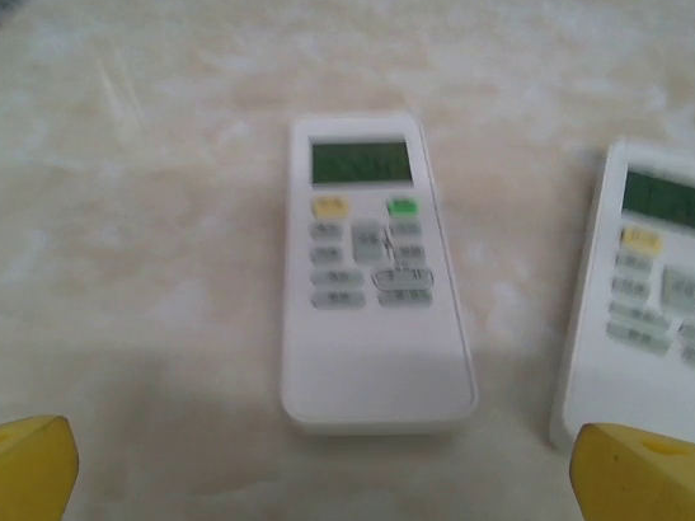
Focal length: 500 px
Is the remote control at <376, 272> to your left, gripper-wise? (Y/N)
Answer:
N
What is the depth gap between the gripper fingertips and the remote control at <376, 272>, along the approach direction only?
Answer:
About 3.0 inches
